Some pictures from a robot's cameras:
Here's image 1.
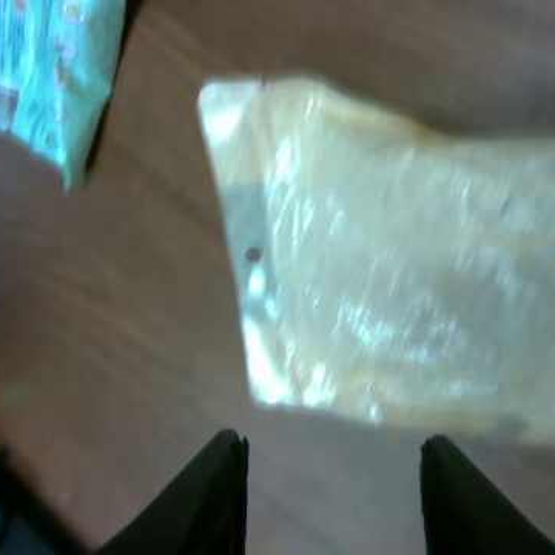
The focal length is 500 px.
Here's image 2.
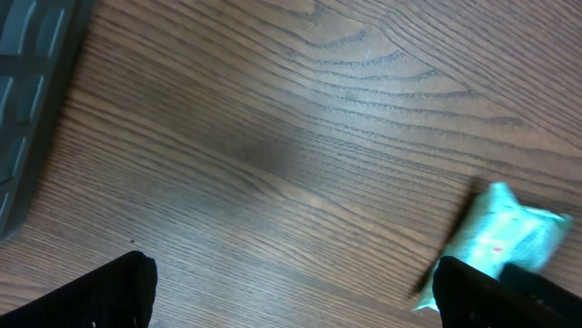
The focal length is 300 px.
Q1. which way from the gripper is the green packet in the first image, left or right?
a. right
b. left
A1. b

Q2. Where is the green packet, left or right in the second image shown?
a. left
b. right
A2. b

